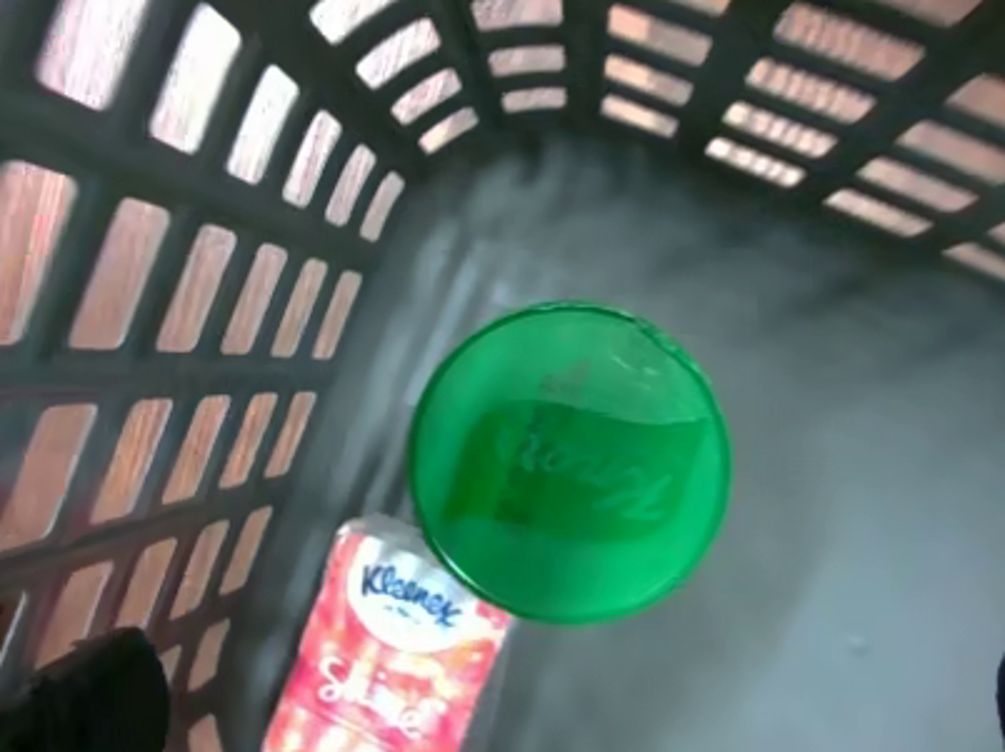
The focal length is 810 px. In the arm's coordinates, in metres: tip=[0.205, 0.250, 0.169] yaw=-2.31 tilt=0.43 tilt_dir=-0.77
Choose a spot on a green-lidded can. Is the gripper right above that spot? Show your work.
Green-lidded can: at (571, 438)
Where the gripper would land: (578, 549)
Gap right in the image: about -0.002 m
Gap up in the image: about 0.021 m
Image right, in the arm's axes = (cos(yaw), sin(yaw)) = (cos(-2.31), sin(-2.31)) = (-0.674, -0.739)
Image up, in the arm's axes = (-sin(yaw), cos(yaw)) = (0.739, -0.674)
Move = gap right * image right + gap up * image up = -0.002 * (-0.674, -0.739) + 0.021 * (0.739, -0.674) = (0.017, -0.013) m
Goal = tip + move = (0.205, 0.250) + (0.017, -0.013) = (0.222, 0.237) m
Distance to move = sqrt(0.017^2 + (-0.013)^2) = 0.021 m
Lined up (within 0.02 m)? 0.021 >= 0.02, so no
